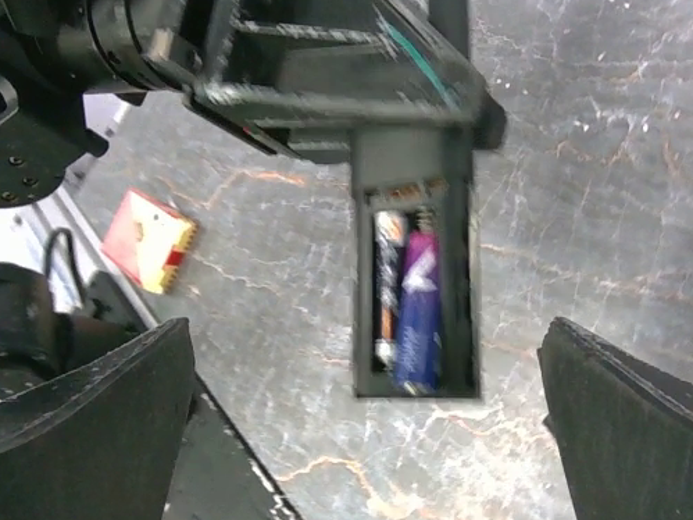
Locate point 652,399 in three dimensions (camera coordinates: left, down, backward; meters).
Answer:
(-0.047, 0.021, -0.089)

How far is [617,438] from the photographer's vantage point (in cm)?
10.0

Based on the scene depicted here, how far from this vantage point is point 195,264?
0.498 m

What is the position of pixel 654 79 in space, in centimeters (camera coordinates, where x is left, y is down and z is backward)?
(-16.4, -9.5, -31.0)

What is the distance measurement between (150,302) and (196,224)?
78mm

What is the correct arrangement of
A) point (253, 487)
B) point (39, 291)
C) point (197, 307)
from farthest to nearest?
point (197, 307) > point (39, 291) > point (253, 487)

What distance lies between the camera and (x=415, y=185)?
17.1cm

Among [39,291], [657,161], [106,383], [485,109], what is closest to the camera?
[106,383]

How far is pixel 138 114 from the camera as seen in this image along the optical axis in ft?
2.029

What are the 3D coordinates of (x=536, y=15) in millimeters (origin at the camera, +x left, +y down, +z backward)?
(-118, -150, -364)

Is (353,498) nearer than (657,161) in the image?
No

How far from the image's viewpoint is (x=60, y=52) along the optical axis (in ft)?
0.811

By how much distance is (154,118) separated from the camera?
597mm

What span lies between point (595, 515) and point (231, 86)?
146mm

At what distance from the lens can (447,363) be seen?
0.159 metres

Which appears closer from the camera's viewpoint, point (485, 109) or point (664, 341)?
point (485, 109)

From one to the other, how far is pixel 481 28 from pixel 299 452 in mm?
298

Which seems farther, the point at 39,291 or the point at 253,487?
the point at 39,291

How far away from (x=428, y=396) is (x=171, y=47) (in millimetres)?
125

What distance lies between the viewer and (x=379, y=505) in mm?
341

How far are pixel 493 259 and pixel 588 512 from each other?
9.19 inches

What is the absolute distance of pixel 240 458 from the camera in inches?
16.22

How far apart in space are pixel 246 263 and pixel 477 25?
236mm
